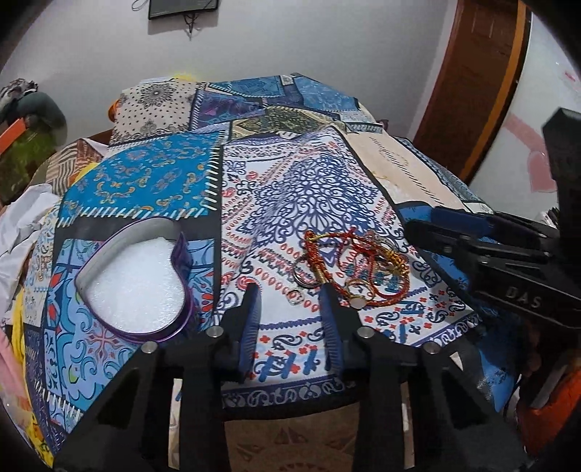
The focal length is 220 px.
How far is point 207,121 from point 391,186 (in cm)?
49.2

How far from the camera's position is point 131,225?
0.15 m

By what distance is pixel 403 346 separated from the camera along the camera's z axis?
6.9 cm

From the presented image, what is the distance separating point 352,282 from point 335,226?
48mm

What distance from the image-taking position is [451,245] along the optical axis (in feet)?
0.36

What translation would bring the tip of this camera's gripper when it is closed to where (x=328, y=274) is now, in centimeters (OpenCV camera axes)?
(2.3, -1.0, 0.4)

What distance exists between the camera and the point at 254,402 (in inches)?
3.02

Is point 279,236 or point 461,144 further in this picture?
point 461,144

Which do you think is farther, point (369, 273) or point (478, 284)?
point (369, 273)

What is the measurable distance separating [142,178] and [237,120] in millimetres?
256

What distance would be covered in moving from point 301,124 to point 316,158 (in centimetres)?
25.3

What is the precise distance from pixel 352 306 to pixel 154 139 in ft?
1.72

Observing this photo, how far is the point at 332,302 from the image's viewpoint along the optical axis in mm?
102

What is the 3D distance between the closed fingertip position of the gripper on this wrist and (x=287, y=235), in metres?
0.04

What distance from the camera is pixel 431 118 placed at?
1.58 m

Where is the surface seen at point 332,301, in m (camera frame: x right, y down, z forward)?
(0.020, 0.033, 0.103)

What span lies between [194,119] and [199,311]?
507 millimetres

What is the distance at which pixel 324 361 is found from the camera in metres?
0.09

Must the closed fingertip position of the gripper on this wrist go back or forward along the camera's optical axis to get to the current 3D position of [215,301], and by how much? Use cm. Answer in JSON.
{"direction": "forward", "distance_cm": 2.1}

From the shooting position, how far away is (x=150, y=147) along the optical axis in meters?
0.28

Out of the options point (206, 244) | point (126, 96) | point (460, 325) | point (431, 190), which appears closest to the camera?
point (460, 325)

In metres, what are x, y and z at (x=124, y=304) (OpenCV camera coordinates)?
(-0.114, 0.048, 0.116)

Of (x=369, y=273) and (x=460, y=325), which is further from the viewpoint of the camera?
(x=369, y=273)

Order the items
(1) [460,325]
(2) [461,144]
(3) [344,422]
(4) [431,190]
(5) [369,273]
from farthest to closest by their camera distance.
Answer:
(2) [461,144] → (4) [431,190] → (5) [369,273] → (1) [460,325] → (3) [344,422]

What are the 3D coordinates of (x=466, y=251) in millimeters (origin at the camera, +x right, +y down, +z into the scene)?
(99, 10, 97)

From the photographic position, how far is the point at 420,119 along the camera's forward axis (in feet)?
5.66

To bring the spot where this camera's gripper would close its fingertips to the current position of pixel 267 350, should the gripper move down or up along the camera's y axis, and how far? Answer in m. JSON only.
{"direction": "down", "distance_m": 0.022}
